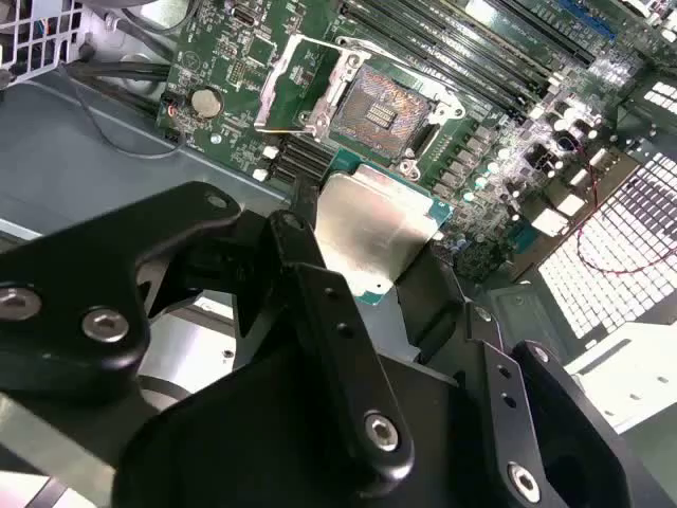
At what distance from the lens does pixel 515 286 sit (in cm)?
32.5

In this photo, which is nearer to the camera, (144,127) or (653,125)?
(653,125)

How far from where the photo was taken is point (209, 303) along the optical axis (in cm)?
20.9

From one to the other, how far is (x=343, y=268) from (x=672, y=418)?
0.245 meters

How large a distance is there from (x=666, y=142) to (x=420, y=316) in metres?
0.245

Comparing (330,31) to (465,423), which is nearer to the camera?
(465,423)

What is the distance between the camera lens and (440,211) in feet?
0.483

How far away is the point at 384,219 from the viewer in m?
0.145

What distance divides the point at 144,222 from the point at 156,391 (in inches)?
12.77

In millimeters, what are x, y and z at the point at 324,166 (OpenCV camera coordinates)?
(-10, -66, 324)

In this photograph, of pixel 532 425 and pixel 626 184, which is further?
pixel 626 184

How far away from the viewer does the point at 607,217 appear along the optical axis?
28.8 centimetres

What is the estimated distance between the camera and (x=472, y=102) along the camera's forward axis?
29.2cm

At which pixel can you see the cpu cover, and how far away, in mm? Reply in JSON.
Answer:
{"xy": [318, 115], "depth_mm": 293}

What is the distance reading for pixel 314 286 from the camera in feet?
0.282

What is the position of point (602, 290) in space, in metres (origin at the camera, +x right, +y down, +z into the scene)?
(0.172, 0.025, 0.269)

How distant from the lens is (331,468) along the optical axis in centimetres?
6.2

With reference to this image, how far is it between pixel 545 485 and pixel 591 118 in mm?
301
